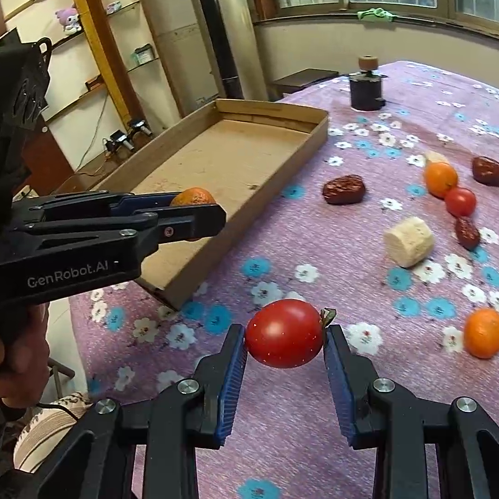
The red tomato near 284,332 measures 3.1 cm across.
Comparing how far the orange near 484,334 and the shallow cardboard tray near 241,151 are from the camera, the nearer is the orange.
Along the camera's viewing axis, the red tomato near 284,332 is 10.5 cm out.
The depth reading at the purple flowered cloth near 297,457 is 14.0 cm.
